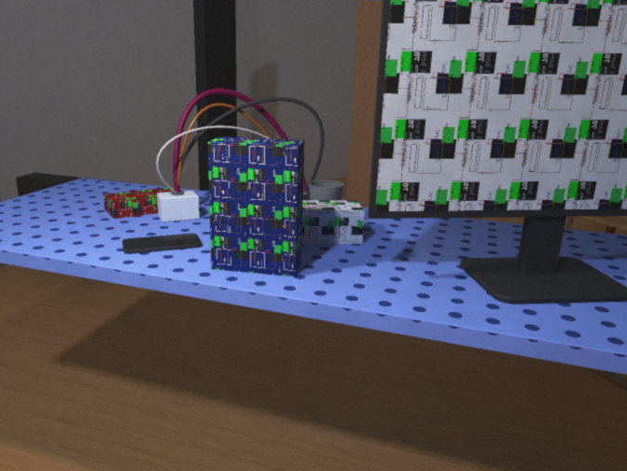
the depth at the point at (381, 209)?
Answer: 33.0 inches.
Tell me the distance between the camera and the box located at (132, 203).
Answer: 46.6 inches.
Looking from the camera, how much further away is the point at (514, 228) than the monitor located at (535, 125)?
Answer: 14.4 inches.
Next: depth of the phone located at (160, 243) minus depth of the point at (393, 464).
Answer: -19.4 inches.
